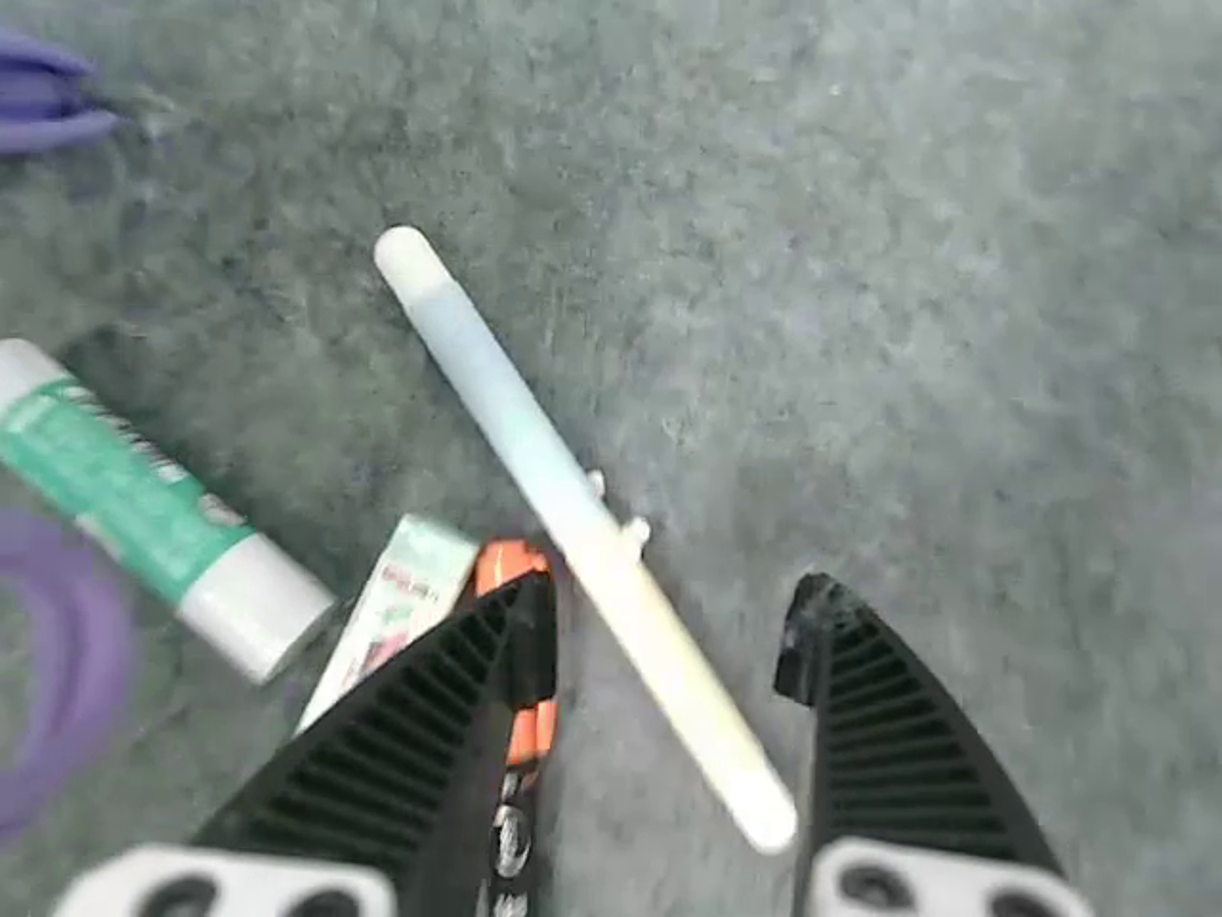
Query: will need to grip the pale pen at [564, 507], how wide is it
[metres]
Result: 0.012 metres.
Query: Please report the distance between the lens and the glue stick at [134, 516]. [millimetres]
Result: 163 millimetres.
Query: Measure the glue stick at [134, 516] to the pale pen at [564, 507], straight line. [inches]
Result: 3.2 inches.
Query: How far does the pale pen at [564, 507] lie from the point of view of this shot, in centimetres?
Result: 17.5 centimetres.
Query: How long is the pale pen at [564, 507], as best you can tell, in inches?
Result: 5.9 inches.
